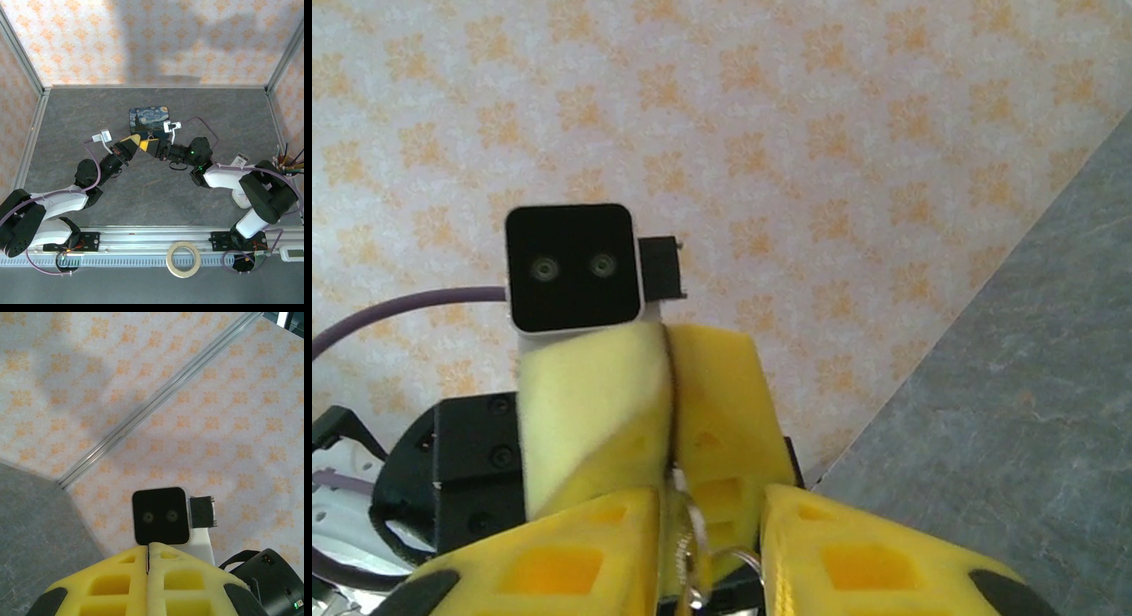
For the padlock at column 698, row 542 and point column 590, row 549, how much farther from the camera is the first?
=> 0.032 metres
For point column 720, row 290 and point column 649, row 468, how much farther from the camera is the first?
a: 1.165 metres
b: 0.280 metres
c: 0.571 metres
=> c
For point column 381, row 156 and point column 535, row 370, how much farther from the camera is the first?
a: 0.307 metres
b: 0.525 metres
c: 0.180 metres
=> b
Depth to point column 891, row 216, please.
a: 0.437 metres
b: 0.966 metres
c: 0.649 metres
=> c
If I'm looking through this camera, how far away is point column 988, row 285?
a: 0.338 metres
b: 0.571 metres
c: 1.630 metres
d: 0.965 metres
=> b
